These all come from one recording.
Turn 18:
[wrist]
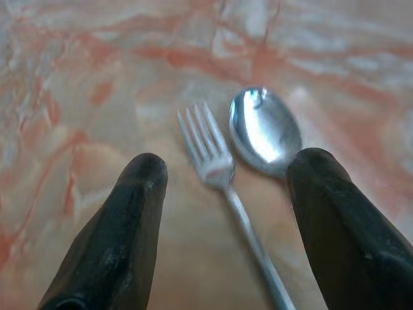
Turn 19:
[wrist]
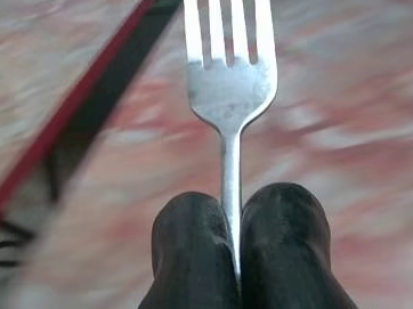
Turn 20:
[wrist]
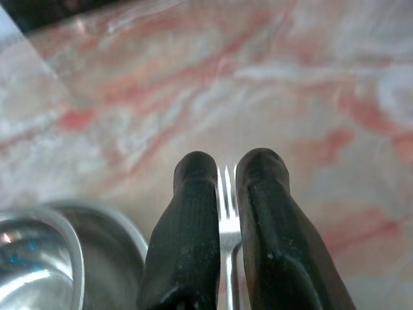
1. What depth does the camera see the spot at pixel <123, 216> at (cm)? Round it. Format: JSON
{"value_cm": 16}
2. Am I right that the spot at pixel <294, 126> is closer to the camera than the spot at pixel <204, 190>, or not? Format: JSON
{"value": false}
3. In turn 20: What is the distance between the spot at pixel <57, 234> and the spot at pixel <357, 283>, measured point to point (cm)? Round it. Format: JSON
{"value_cm": 16}
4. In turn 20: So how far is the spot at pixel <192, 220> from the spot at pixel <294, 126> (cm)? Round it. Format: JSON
{"value_cm": 18}
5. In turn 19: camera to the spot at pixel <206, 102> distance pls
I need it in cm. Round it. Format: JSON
{"value_cm": 12}
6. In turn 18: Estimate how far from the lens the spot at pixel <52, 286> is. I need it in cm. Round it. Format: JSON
{"value_cm": 6}
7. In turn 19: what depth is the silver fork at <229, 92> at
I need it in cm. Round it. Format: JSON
{"value_cm": 12}
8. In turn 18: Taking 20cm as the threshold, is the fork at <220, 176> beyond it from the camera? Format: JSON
{"value": false}
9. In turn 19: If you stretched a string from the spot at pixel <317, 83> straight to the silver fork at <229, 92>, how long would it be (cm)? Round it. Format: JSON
{"value_cm": 22}
